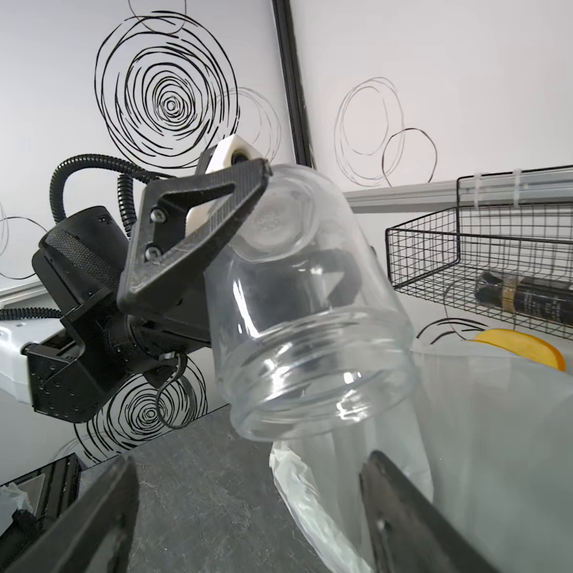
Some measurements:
Does the end effector have to travel left to line up with the dark-capped shaker seen at (546, 302)? Write 1 for yes and 0 for no. 0
How far in front of the tool tip does the dark-capped shaker seen at (546, 302) sit along the gripper's axis, ignoring sideways offset? Use a full sentence. Measured along the approach axis, the fingertips are short of the dark-capped shaker seen at (546, 302) by 21.2 centimetres.
